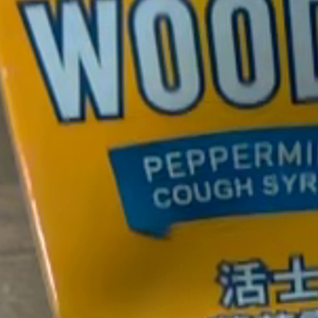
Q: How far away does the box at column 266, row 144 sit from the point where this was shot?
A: 7.7 cm
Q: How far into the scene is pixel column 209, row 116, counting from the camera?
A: 7.7 cm
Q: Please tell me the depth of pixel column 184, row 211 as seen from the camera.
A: 8.1 cm
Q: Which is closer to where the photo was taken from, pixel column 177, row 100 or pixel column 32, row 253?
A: pixel column 177, row 100
